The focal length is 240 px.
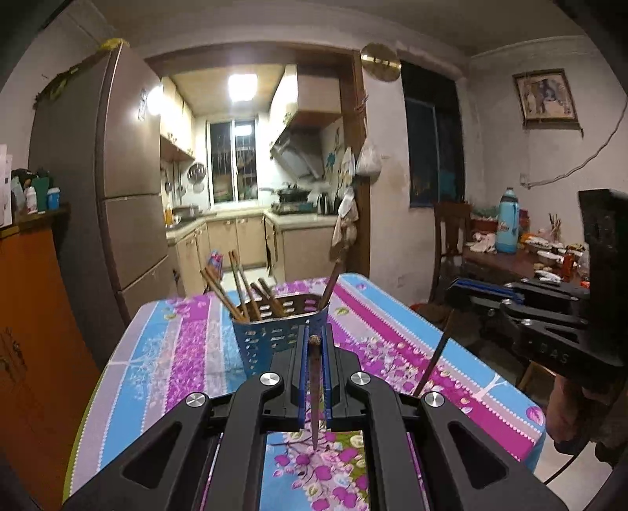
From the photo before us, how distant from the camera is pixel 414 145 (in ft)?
5.350

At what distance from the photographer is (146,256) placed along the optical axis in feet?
3.027

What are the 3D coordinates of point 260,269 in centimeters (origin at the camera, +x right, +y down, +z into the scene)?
(-71.4, 2.9, 323.8)

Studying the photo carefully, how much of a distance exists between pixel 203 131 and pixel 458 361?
12.737 feet

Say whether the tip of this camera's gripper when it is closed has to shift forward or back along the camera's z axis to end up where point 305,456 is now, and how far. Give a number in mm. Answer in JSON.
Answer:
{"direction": "forward", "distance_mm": 115}

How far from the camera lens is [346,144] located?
5.399ft

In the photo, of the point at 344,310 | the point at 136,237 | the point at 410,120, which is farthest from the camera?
the point at 410,120

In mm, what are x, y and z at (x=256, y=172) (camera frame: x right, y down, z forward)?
(-859, -1450, 3436)

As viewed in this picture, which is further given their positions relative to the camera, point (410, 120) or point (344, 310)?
point (410, 120)

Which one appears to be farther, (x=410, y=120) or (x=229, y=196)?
(x=229, y=196)

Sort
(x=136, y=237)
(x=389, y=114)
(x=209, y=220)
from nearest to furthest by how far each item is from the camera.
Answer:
(x=136, y=237), (x=389, y=114), (x=209, y=220)

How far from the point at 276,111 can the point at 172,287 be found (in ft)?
7.423

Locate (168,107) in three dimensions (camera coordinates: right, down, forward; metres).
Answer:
(-1.353, -1.498, 1.581)

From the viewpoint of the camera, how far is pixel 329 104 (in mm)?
1569

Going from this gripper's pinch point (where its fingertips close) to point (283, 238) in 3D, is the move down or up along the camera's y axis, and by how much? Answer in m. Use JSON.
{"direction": "up", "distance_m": 0.248}

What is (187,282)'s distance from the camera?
5.847 ft

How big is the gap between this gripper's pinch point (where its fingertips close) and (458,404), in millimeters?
343

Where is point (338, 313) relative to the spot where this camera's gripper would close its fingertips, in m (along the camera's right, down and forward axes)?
(0.067, 0.082, 0.483)

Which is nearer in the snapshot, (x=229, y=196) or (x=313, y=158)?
(x=313, y=158)

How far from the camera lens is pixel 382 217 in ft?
5.404

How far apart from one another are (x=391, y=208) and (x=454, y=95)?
60.68 inches

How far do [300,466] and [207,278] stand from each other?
0.293m

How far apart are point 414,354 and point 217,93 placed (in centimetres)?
312.8

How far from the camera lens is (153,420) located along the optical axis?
0.270 metres

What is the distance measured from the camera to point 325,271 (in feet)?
6.468

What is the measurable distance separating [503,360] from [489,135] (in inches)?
78.66

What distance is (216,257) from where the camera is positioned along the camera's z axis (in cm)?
285.3
